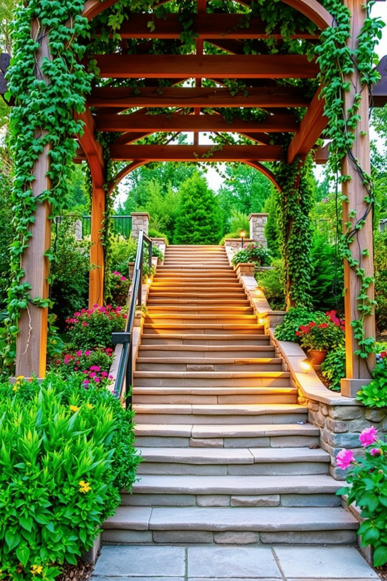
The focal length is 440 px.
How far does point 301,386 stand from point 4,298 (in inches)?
151

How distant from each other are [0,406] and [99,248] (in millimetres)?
3952

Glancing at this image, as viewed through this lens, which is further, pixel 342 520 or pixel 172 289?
pixel 172 289

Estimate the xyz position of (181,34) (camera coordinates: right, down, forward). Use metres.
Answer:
(-0.11, -2.41, 4.17)

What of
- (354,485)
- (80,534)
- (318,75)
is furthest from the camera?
(318,75)

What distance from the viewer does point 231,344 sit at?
18.0 ft

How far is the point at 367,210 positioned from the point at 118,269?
545 centimetres

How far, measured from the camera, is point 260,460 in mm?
3294

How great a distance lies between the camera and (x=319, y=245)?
6.83 meters

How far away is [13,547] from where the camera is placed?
1.91 metres

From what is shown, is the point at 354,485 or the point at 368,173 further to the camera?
the point at 368,173

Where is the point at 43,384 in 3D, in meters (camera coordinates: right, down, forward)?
(-0.98, 0.62, 2.90)

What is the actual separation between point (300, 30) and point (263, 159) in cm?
245

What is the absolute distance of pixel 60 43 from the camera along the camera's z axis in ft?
10.7

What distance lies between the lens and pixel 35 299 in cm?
315

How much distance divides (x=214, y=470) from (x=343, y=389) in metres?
1.15

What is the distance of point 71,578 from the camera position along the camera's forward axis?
2.33 metres

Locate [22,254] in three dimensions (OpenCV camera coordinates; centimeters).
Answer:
(-124, -26, 321)

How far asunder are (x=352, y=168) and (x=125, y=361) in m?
2.28

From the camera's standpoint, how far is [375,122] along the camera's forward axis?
19.6 meters

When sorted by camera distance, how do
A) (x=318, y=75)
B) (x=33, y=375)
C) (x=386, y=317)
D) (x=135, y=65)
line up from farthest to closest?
(x=386, y=317)
(x=135, y=65)
(x=318, y=75)
(x=33, y=375)

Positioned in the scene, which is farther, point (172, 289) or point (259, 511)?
point (172, 289)

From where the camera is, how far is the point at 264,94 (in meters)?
5.16
